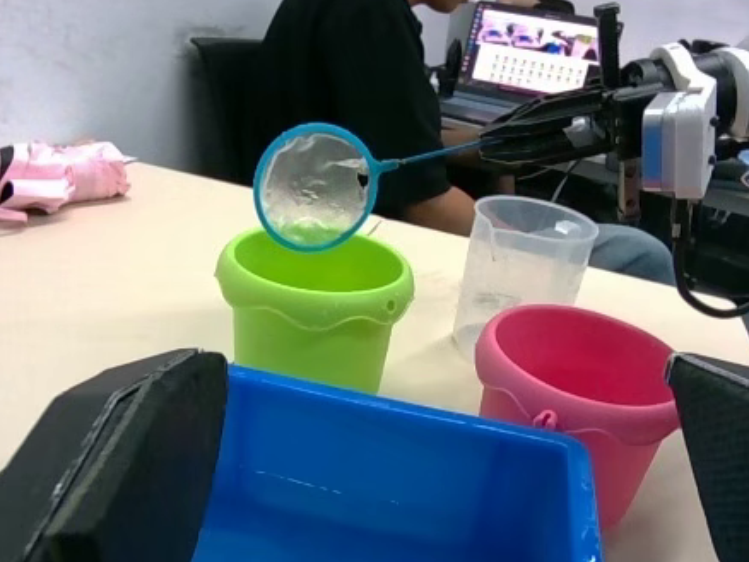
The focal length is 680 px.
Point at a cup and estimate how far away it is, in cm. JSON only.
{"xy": [530, 246], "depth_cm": 42.5}
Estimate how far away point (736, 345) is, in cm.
55.9
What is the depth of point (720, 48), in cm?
38.5
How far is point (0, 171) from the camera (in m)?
0.586
